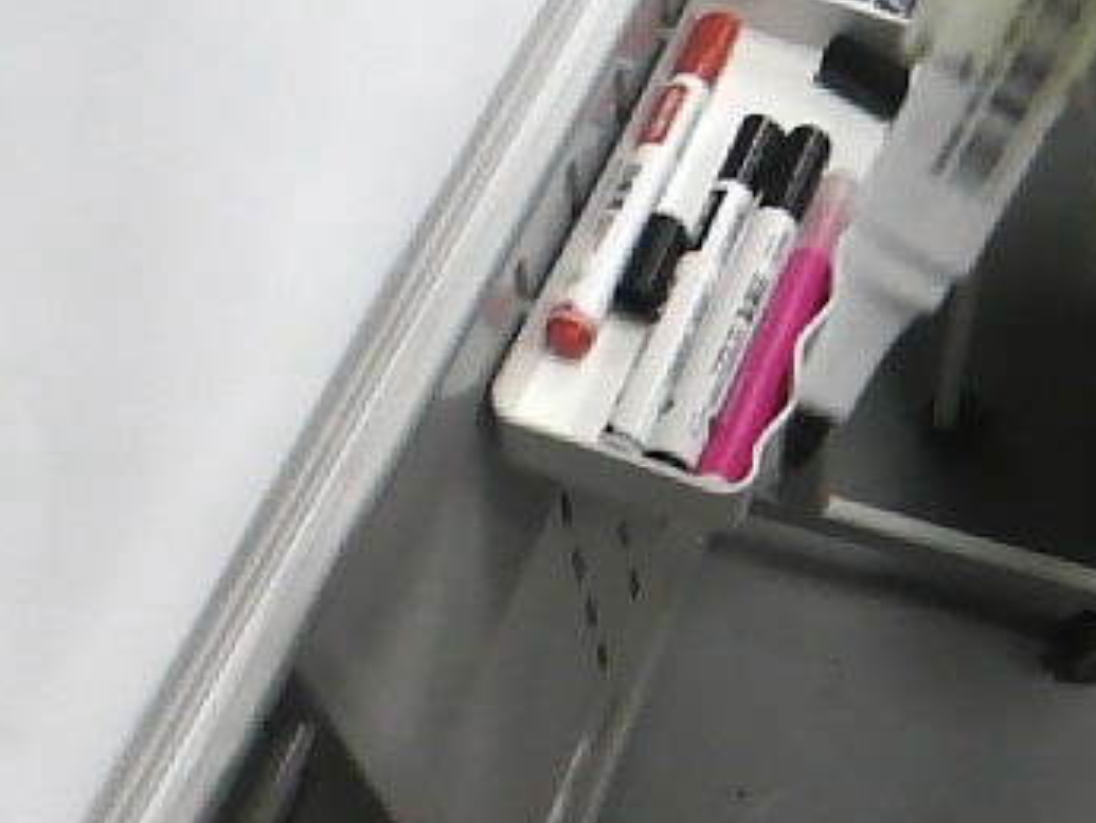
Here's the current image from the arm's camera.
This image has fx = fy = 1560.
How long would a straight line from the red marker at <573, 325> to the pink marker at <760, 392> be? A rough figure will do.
About 6 cm.
